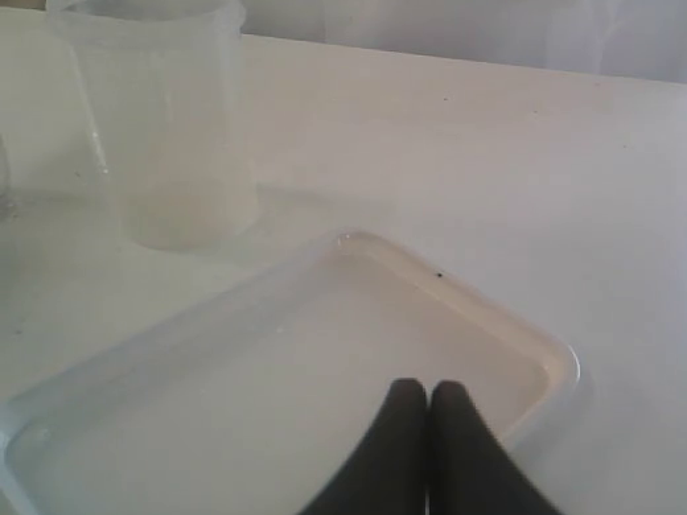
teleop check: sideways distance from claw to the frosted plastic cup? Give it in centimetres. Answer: 12.1 centimeters left, more or less.
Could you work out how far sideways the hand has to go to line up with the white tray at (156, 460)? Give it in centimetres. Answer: 10.7 centimeters left, more or less.
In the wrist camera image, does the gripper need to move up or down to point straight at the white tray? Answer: Move the hand down.
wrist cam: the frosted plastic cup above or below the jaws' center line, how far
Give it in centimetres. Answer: Nudge it 6.6 centimeters up.
